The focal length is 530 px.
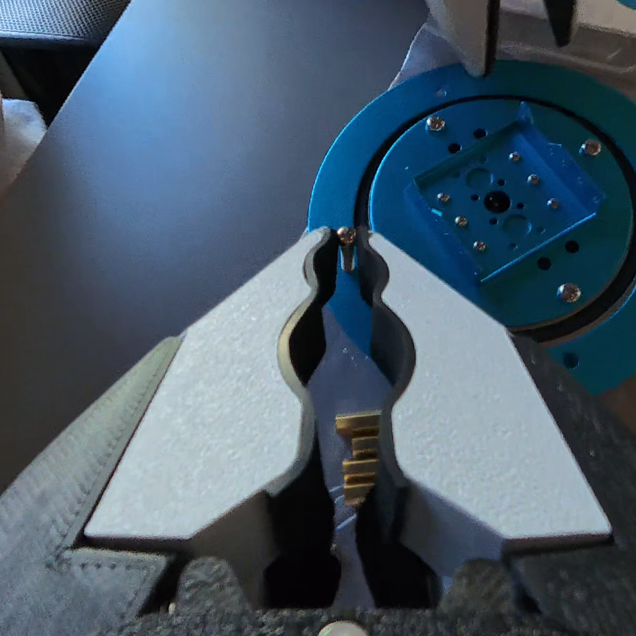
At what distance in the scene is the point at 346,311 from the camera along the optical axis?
0.161 m

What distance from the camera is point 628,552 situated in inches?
2.40

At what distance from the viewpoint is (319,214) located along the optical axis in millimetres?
172

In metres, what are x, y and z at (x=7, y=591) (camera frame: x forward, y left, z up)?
(0.063, 0.034, -0.030)

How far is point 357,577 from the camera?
159mm

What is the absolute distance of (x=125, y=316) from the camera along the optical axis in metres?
0.202

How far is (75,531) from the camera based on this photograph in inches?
2.68

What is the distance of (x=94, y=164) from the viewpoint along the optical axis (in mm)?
226

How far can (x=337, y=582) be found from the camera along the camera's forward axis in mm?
160

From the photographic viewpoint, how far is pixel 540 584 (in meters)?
0.059
